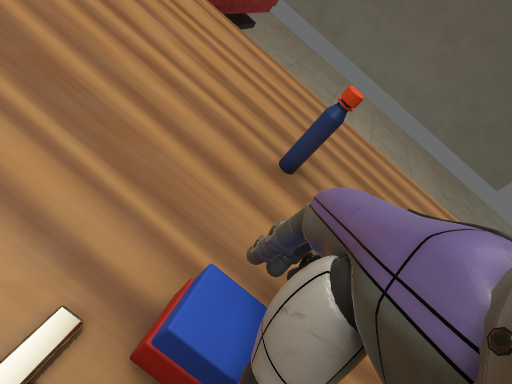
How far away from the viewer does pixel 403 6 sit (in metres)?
5.185

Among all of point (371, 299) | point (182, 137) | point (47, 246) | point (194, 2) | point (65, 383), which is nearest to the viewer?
point (371, 299)

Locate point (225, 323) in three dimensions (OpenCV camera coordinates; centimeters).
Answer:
(-1.6, 7.1, 16.6)

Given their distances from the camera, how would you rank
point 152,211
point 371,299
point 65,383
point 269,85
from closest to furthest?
point 371,299 → point 65,383 → point 152,211 → point 269,85

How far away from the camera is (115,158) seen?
0.264 metres

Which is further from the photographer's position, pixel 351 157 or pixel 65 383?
pixel 351 157

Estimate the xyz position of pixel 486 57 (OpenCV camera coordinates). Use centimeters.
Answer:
(384.9, -224.6, 513.9)

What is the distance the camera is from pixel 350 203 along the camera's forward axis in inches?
4.23

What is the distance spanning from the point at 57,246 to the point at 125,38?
305mm

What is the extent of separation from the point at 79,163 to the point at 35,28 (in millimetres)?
177

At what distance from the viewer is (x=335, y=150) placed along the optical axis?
560mm

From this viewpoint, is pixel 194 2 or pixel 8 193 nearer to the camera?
pixel 8 193

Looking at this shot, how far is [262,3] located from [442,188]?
3500 mm

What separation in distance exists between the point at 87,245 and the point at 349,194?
0.176 m

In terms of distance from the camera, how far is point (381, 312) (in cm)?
6.5

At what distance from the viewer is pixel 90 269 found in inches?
7.78

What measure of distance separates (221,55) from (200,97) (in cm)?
16.9

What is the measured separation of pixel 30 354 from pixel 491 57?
6.799 meters

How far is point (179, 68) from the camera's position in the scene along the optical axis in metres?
0.422

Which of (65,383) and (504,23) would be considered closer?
(65,383)

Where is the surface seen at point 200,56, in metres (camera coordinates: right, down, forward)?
(-0.087, -0.213, 0.483)

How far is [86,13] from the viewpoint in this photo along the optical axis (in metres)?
0.376

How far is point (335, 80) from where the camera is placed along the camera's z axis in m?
4.183
